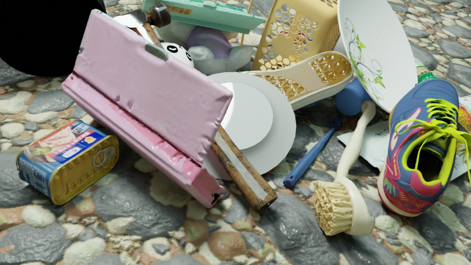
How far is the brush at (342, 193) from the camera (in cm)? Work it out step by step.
Edge pixels: (365, 101), (364, 236)
Real span across the view ≈ 18.0 cm
Span in the image = √((365 − 364)² + (236 − 101)²) = 135 px
Focal length ≈ 420 px
Depth = focal length × real span / span in the image = 420 × 18.0 / 135 = 56.0 cm
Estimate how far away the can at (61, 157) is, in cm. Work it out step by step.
Edge pixels: (37, 189), (113, 135)
Real span across the view ≈ 10.8 cm
Span in the image = √((113 − 37)² + (189 − 135)²) = 93 px
Depth = focal length × real span / span in the image = 420 × 10.8 / 93 = 48.8 cm
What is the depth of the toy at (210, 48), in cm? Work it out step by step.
Edge pixels: (171, 22), (239, 69)
Real span across the view ≈ 14.9 cm
Span in the image = √((239 − 171)² + (69 − 22)²) = 83 px
Depth = focal length × real span / span in the image = 420 × 14.9 / 83 = 75.4 cm
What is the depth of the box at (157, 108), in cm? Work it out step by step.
Edge pixels: (73, 69), (224, 189)
Real span across the view ≈ 22.3 cm
Span in the image = √((224 − 73)² + (189 − 69)²) = 193 px
Depth = focal length × real span / span in the image = 420 × 22.3 / 193 = 48.5 cm
